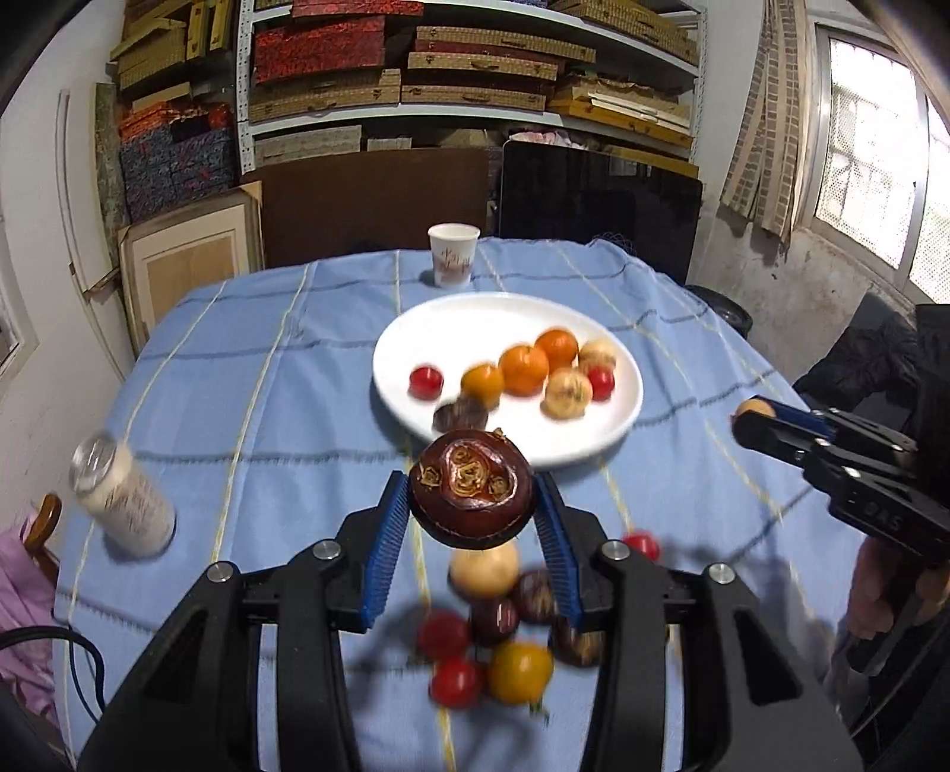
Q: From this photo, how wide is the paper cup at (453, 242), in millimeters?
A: 57 millimeters.
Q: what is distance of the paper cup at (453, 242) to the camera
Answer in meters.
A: 0.465 meters.
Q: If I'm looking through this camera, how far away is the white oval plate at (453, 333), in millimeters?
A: 403 millimeters.
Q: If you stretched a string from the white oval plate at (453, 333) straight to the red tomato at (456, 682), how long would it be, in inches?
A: 13.2 inches.
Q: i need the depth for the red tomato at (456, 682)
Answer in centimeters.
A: 14.5 centimeters.
